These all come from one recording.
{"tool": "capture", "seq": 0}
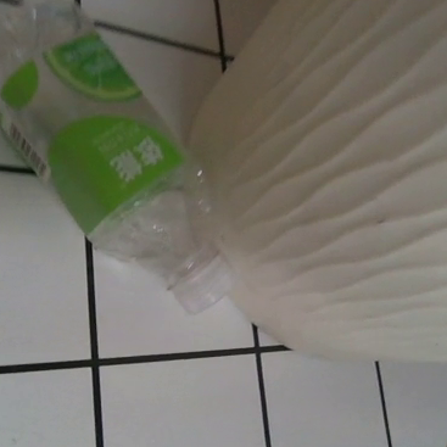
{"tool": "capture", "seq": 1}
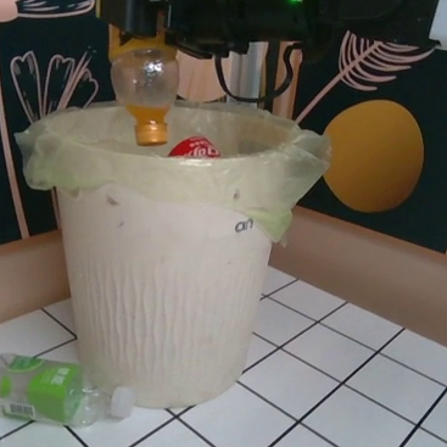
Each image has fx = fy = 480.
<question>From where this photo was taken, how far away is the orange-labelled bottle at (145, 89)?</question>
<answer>about 41.2 centimetres</answer>
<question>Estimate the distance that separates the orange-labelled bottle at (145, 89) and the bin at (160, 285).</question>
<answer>about 17.8 centimetres</answer>
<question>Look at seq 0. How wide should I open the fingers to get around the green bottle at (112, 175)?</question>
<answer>about 6.1 centimetres</answer>
